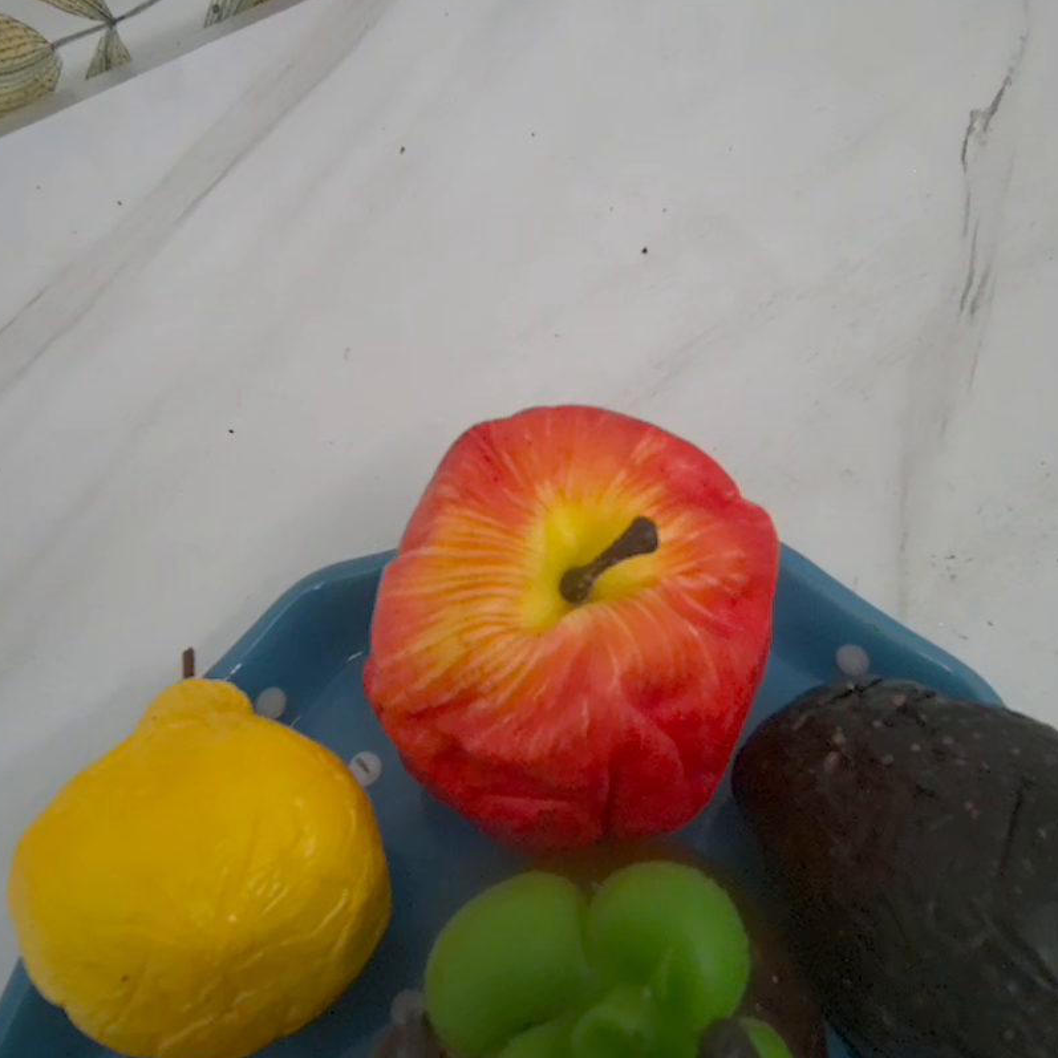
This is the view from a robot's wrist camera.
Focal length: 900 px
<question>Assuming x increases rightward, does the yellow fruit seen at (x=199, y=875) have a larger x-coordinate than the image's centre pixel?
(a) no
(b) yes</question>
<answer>a</answer>
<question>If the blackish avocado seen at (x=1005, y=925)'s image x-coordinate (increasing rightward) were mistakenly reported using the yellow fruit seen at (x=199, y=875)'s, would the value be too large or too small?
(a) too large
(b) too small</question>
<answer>b</answer>
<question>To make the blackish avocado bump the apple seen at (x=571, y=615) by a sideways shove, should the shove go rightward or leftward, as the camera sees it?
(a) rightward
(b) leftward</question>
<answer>b</answer>
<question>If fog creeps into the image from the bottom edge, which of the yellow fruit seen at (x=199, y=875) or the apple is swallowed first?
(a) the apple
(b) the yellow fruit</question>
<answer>b</answer>
